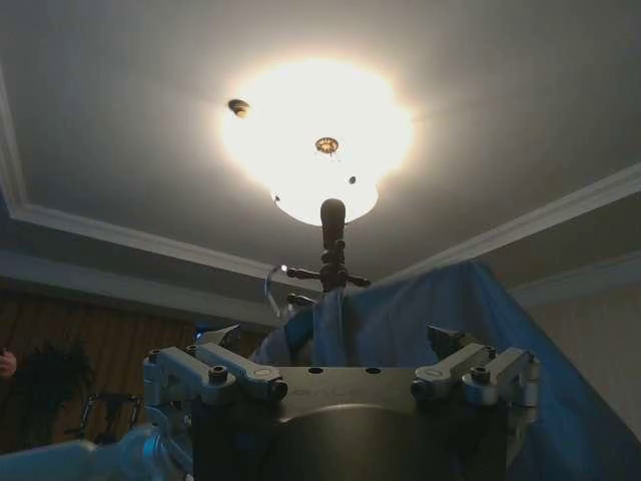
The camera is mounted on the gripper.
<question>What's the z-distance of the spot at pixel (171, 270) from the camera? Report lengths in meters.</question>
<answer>4.01 meters</answer>
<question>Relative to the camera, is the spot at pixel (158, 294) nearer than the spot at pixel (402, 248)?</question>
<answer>no</answer>
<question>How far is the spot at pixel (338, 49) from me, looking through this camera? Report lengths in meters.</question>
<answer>1.76 meters</answer>
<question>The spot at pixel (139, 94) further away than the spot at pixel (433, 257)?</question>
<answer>no</answer>
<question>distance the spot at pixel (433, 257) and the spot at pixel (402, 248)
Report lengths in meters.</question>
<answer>0.36 meters</answer>
